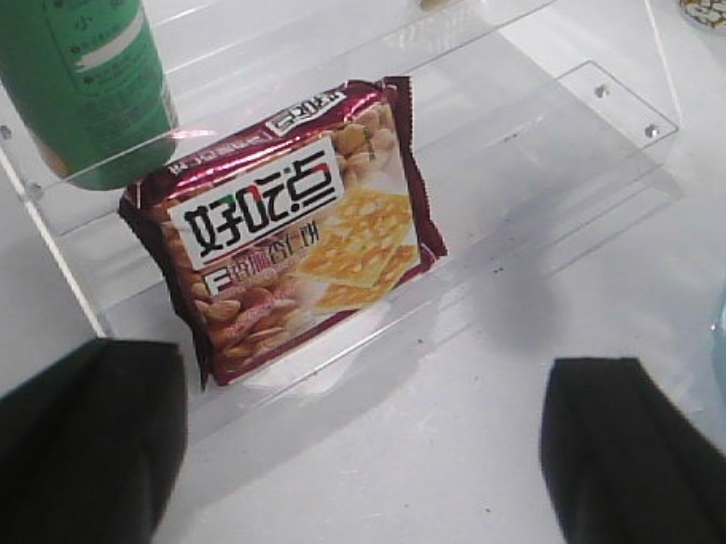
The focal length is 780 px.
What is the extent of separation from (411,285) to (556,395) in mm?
353

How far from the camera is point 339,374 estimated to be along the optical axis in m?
0.431

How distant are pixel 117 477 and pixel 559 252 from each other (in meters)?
0.408

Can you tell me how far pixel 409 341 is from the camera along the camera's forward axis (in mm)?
439

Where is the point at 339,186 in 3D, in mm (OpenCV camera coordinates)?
(-11, -41, 375)

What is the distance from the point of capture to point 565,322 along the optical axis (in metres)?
0.440

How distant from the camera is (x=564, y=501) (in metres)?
0.104

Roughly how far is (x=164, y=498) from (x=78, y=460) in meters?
0.025

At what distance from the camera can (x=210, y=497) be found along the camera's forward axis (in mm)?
400

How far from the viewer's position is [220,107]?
55.3cm

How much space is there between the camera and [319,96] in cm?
37.3

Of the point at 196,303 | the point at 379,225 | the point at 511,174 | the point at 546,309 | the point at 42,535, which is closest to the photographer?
the point at 42,535

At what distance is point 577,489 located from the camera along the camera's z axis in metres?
0.098

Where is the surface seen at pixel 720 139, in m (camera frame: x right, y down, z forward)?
(0.238, -0.089, 0.514)

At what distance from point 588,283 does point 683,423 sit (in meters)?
0.371

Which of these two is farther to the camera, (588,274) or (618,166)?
(618,166)

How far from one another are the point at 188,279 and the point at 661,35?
1.358 feet

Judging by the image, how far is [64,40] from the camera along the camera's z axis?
0.302 metres

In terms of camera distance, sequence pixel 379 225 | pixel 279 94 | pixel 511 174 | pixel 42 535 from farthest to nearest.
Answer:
pixel 279 94
pixel 511 174
pixel 379 225
pixel 42 535

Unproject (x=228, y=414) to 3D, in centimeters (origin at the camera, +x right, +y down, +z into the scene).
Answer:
(-7.1, 7.5, 42.3)

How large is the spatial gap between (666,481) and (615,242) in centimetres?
40.5

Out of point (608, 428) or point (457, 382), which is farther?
point (457, 382)

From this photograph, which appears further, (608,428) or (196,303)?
(196,303)
